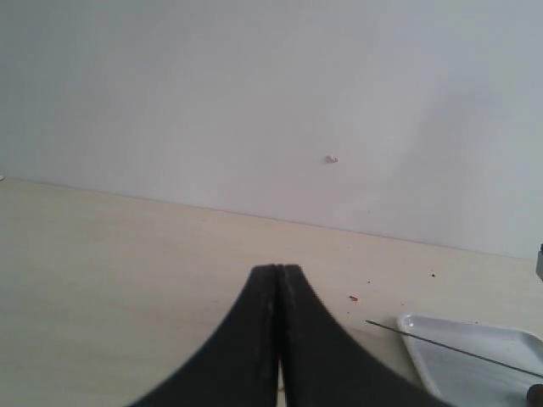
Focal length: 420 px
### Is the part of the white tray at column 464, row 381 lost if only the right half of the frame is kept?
no

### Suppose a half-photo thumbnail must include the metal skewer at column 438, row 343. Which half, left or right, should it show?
right

